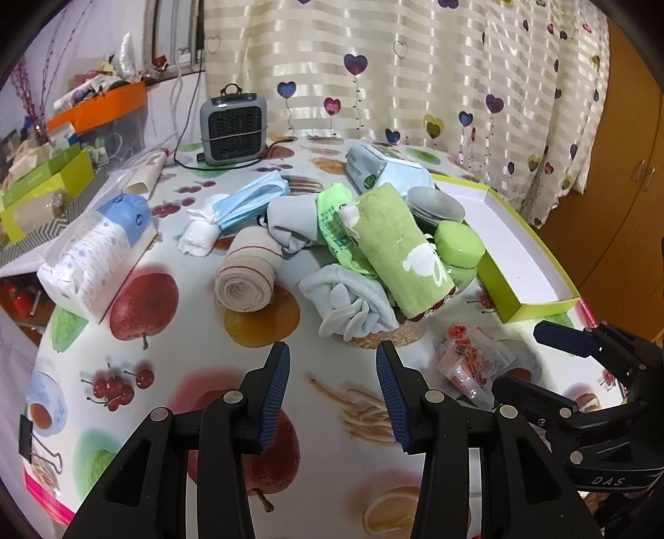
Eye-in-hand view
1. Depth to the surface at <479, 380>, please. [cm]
Its depth is about 16.5 cm.
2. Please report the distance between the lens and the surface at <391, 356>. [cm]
Estimated at 10.2 cm.
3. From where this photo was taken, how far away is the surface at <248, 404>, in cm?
The surface at <248, 404> sits about 7.5 cm away.
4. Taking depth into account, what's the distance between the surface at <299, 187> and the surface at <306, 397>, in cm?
They're about 29.8 cm apart.
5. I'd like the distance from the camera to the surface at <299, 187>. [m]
Approximately 0.362 m.
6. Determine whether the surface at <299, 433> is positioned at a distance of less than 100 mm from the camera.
No
